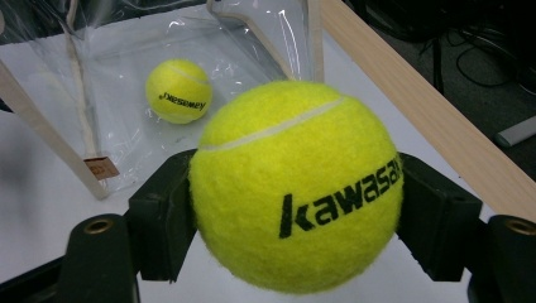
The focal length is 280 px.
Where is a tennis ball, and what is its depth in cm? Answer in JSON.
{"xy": [296, 179], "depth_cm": 6.7}
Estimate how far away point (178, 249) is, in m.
0.076
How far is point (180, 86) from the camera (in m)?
0.263
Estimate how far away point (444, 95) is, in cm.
127.4
